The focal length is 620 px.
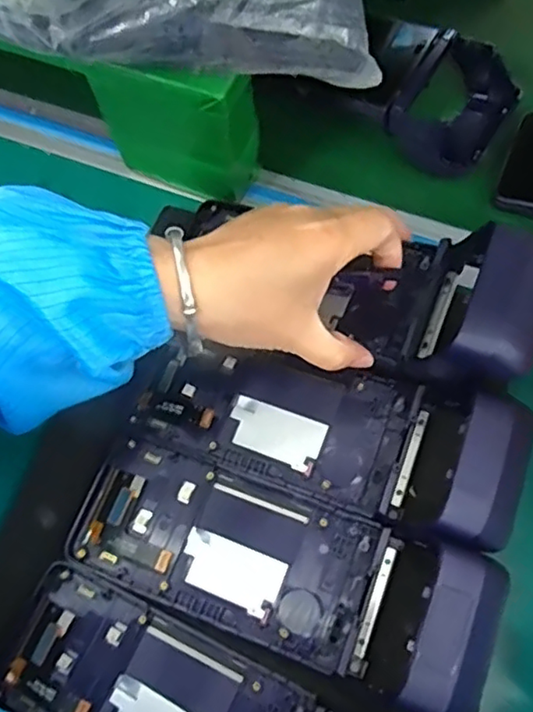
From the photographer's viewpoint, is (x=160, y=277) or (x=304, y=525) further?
(x=304, y=525)

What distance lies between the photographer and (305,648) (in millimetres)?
315

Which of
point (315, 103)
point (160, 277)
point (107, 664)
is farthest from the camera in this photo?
point (315, 103)

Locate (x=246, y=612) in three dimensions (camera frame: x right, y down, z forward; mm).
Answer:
(-11, 137, 325)

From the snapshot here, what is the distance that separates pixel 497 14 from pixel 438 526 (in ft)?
1.46

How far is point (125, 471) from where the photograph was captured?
14.14 inches

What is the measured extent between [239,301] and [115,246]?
62mm

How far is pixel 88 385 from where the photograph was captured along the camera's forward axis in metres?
0.31

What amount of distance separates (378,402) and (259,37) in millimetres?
207

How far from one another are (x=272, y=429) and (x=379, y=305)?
0.10 m

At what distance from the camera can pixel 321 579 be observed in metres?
0.33

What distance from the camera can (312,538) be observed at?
1.110 feet

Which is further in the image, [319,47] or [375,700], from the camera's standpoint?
[319,47]

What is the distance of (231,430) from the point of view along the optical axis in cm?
36.6

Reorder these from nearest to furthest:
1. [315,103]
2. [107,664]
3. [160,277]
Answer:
1. [160,277]
2. [107,664]
3. [315,103]

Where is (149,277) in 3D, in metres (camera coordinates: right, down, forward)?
(-0.054, -0.036, 0.287)

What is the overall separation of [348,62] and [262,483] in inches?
9.47

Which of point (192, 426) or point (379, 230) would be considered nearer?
point (379, 230)

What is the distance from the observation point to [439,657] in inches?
10.72

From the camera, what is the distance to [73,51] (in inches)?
13.20

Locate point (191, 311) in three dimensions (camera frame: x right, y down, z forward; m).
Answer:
(-0.035, -0.021, 0.294)

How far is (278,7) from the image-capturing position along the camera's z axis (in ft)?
1.07

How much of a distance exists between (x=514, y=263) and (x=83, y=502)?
269mm
